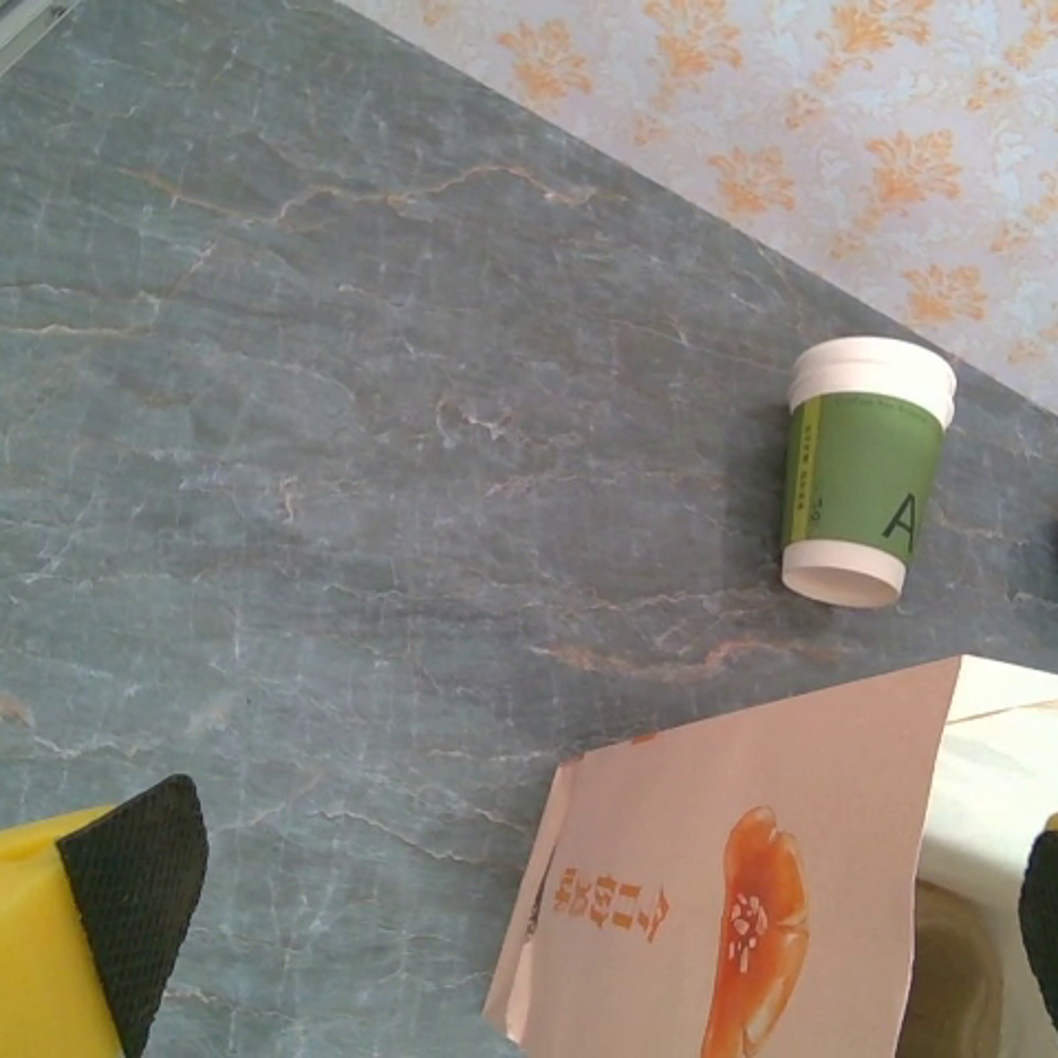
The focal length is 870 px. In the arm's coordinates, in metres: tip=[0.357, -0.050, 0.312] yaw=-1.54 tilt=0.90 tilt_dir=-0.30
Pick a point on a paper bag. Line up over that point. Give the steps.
Paper bag: pixel (715, 909)
Spot straight below the gripper: (330, 874)
Error right in the picture ~ 0.072 m
Error up in the picture ~ -0.009 m
Picture right, in the arm's axes = (cos(yaw), sin(yaw)) = (cos(-1.54), sin(-1.54)) = (0.031, -1.000)
Picture up, in the arm's axes = (-sin(yaw), cos(yaw)) = (1.000, 0.031)
Move = error right * picture right + error up * picture up = 0.072 * (0.031, -1.000) + (-0.009) * (1.000, 0.031) = (-0.007, -0.072) m
Target = tip + move = (0.357, -0.050) + (-0.007, -0.072) = (0.350, -0.122) m
Length of the move = sqrt((-0.007)**2 + (-0.072)**2) = 0.072 m
Lined up already (within 0.02 m)? 0.072 >= 0.02, so no
